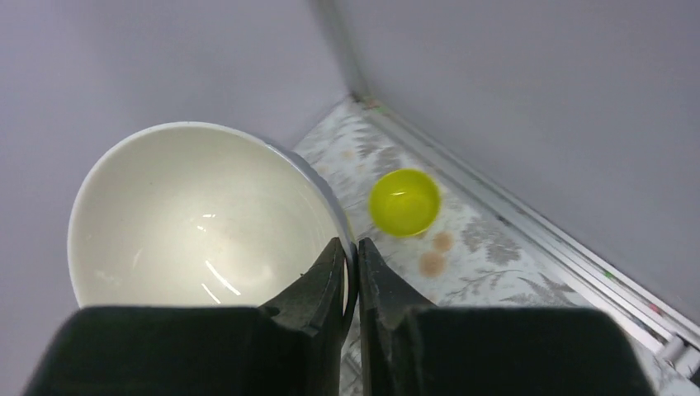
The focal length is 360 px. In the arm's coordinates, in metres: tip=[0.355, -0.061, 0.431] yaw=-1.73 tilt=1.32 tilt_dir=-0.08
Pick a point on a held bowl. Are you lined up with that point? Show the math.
Held bowl: pixel (198, 223)
Going straight down, the gripper lands at: (440, 331)
Offset right in the image ≈ -0.079 m
Offset up in the image ≈ 0.019 m
Image right, in the arm's axes = (cos(yaw), sin(yaw)) = (cos(-1.73), sin(-1.73)) = (-0.159, -0.987)
Image up, in the arm's axes = (-sin(yaw), cos(yaw)) = (0.987, -0.159)
Move = offset right · image right + offset up · image up = -0.079 · (-0.159, -0.987) + 0.019 · (0.987, -0.159) = (0.031, 0.075) m
Target = tip + move = (0.355, -0.061) + (0.031, 0.075) = (0.386, 0.014) m
Length of the move = √(0.031² + 0.075²) = 0.081 m
Lined up (within 0.02 m)? 0.081 ≥ 0.02, so no
